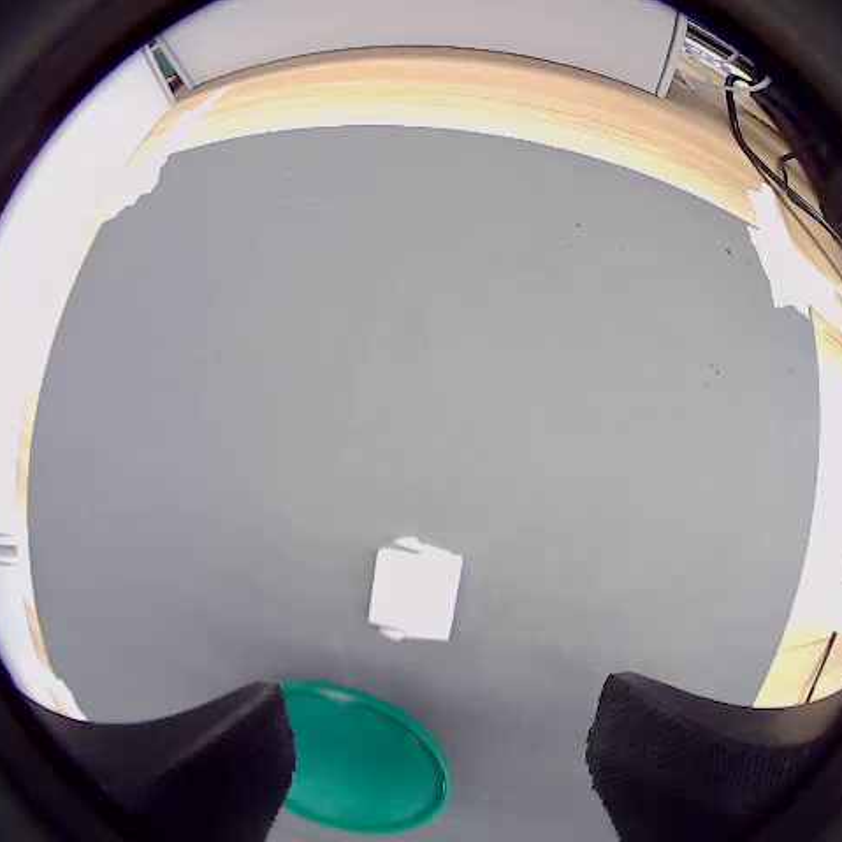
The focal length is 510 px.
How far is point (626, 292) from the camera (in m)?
0.159
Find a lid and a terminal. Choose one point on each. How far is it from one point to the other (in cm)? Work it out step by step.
Lid: at (355, 760), depth ≈ 13.4 cm
Terminal: at (413, 593), depth ≈ 14.7 cm
Offset in the image plane ≈ 7.2 cm
Depth offset = 14.7 − 13.4 = 1.3 cm
Total distance = √(offset in the image plane² + depth offset²) = √(7.2² + 1.3²) = 7.3 cm
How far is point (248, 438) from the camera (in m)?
0.159
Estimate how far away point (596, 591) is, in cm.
14.3
